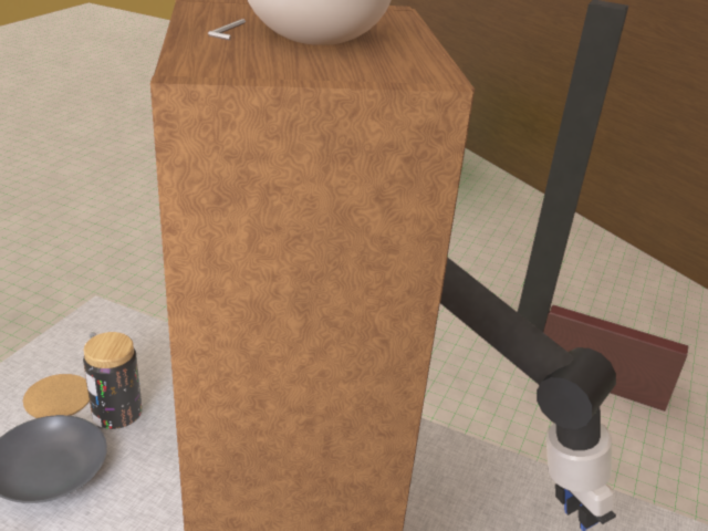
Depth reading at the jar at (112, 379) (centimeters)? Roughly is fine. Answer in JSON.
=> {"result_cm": 104}
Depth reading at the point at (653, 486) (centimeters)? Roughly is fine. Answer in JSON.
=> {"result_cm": 230}
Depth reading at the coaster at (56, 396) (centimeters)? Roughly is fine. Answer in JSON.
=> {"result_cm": 114}
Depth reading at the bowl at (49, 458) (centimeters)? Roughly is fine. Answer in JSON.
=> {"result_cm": 103}
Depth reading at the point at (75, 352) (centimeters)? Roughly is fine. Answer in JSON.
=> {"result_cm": 123}
